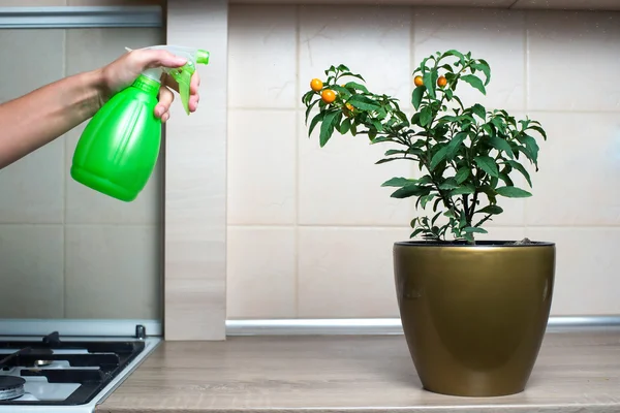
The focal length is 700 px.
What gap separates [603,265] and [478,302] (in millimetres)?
648

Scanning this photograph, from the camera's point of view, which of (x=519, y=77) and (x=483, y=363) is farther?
(x=519, y=77)

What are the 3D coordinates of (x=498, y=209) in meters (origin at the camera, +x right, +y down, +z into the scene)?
(0.23, 0.00, 0.87)

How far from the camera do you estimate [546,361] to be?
1.01 m

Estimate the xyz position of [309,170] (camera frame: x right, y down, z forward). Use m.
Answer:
(0.00, -0.07, 1.30)

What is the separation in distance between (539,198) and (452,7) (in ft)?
1.30

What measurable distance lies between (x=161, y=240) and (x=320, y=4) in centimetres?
53

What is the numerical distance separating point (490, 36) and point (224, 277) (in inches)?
26.2

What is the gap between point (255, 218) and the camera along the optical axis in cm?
130

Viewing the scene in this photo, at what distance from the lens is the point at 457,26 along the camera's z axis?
4.31 feet

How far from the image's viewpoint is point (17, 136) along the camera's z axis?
2.53ft

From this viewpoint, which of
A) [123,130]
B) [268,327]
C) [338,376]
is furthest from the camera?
[268,327]

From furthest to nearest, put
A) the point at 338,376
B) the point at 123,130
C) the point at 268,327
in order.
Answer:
the point at 268,327 → the point at 338,376 → the point at 123,130

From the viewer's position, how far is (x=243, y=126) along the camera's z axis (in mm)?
1306

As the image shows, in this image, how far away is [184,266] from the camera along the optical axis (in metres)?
1.22

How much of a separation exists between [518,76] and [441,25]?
0.18m

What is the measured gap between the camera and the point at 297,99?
51.3 inches

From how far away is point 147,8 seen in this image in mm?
1267

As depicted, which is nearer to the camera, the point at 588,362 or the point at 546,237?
the point at 588,362

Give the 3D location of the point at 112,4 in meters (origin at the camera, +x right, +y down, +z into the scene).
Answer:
(-0.36, -0.37, 1.27)

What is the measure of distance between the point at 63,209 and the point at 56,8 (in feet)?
1.19

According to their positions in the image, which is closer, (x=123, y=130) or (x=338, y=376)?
(x=123, y=130)

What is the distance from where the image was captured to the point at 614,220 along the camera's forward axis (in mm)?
1332
